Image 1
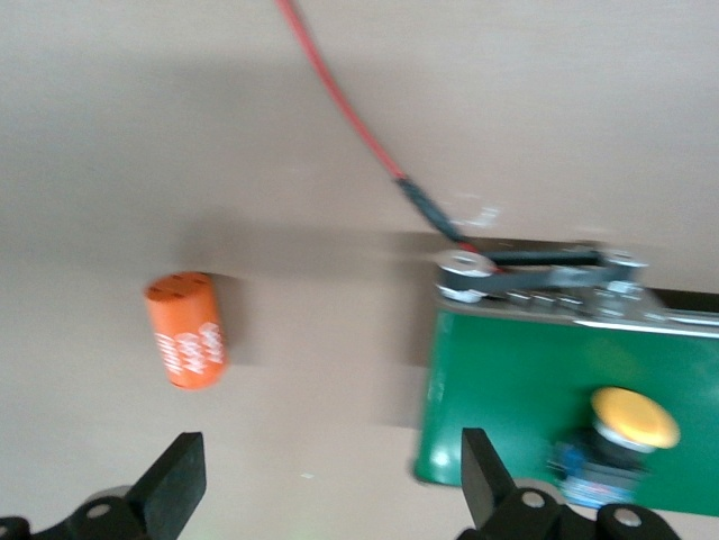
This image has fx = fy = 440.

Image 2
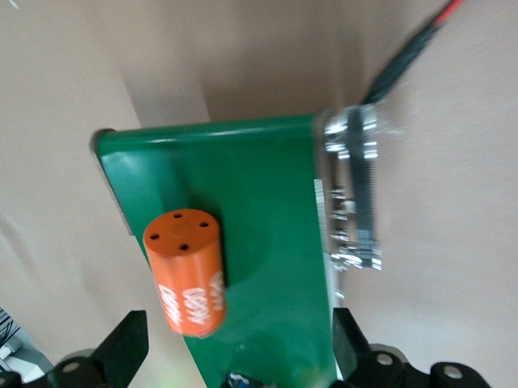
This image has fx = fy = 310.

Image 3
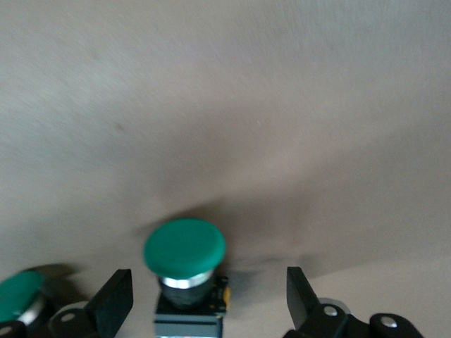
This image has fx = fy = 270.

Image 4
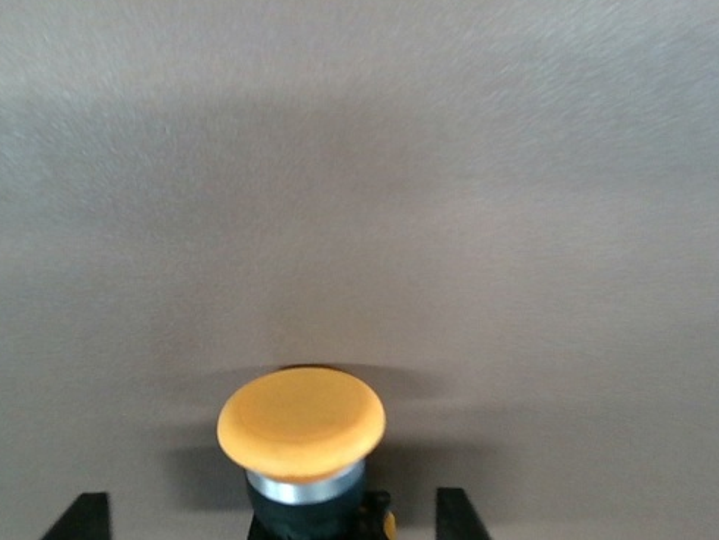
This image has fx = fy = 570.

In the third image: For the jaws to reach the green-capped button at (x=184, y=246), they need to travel 1.0 centimetres left, 3.0 centimetres up and 3.2 centimetres back.
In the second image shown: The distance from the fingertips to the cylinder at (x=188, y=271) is 4.1 centimetres.
